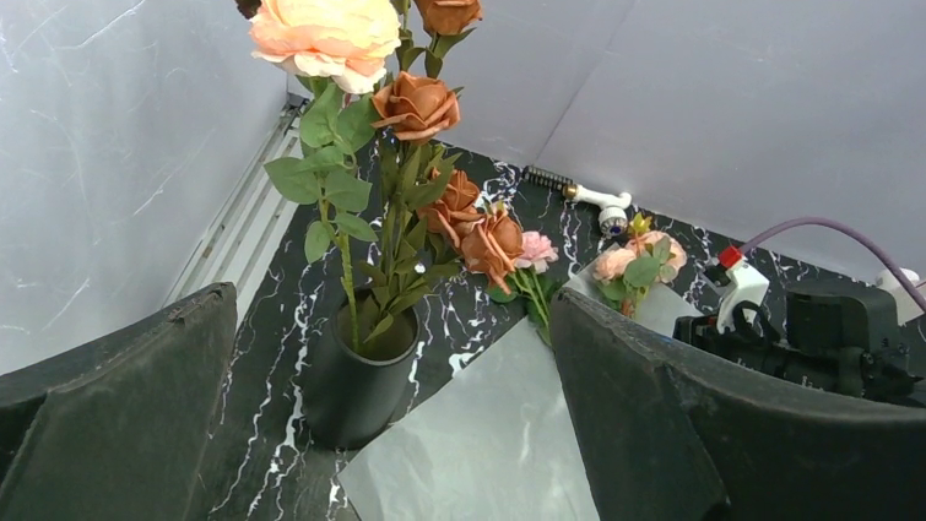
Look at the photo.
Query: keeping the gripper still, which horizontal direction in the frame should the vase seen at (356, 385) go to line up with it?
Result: right
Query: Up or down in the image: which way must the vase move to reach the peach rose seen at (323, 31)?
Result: up
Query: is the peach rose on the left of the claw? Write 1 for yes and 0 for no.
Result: 1
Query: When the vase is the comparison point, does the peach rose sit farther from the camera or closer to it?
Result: closer
